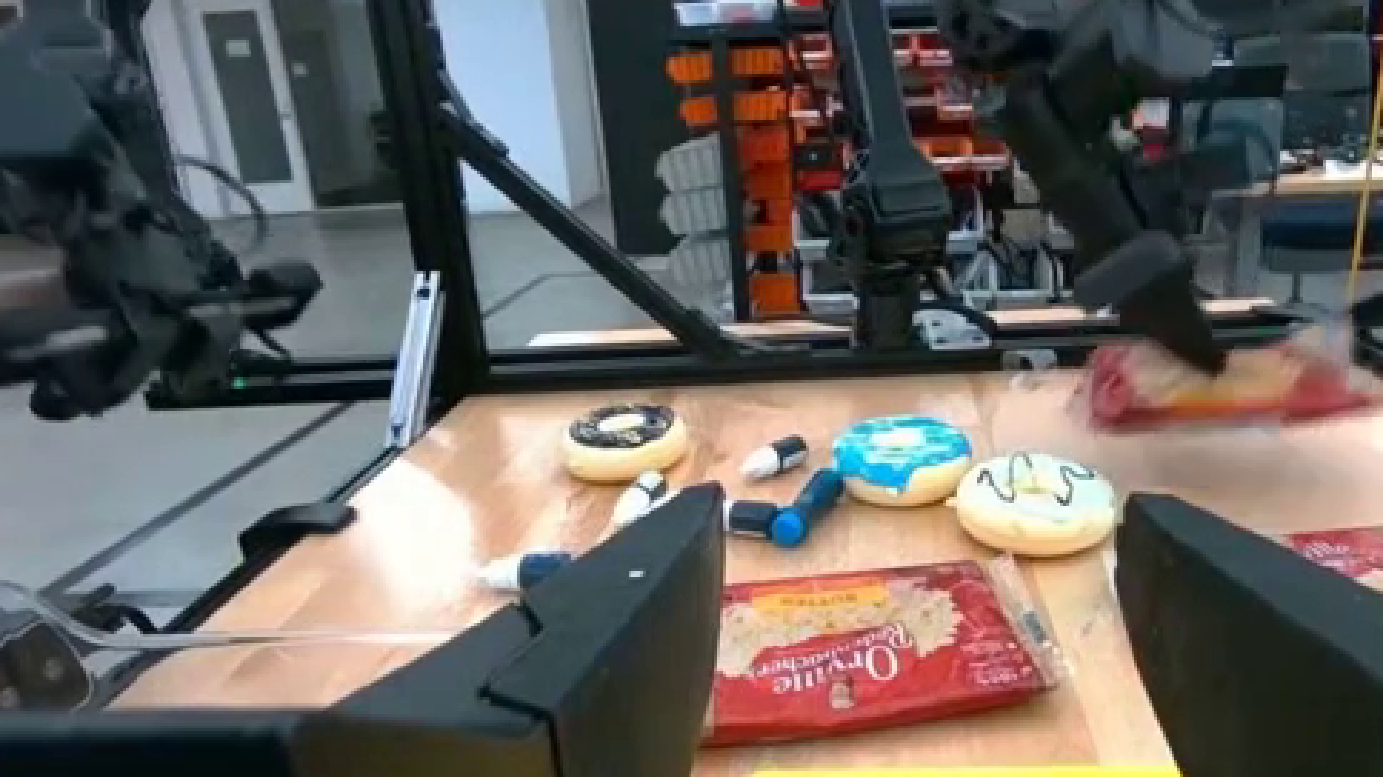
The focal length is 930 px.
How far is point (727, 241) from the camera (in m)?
2.92
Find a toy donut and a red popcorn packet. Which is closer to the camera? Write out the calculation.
Toy donut: at (630, 435), depth: about 60.2 cm
Red popcorn packet: at (1290, 384), depth: about 52.8 cm
Compare the depths: 52.8 < 60.2
Answer: red popcorn packet
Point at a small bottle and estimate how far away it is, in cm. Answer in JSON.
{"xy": [775, 458], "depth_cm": 58.9}
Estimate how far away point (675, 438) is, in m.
0.61
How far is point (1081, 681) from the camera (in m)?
0.38
